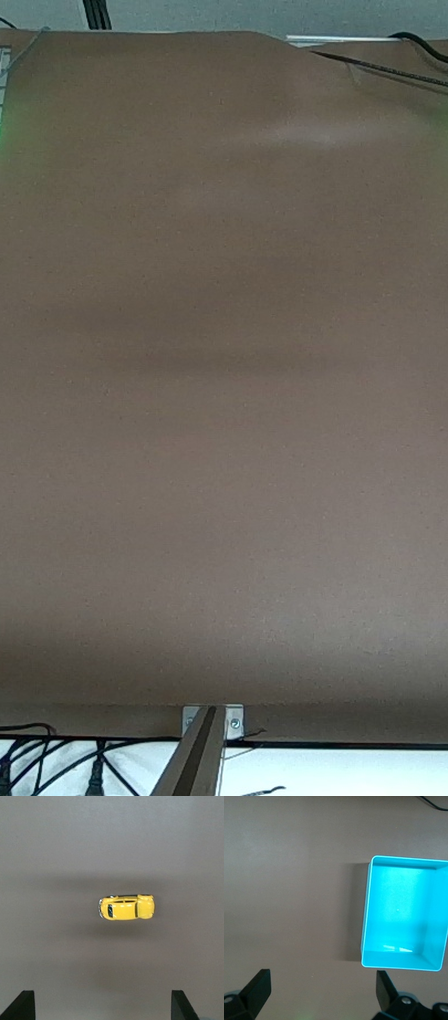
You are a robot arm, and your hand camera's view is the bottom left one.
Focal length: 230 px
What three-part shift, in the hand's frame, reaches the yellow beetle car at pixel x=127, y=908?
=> Shift 0.03 m right, 0.04 m up and 0.28 m forward.
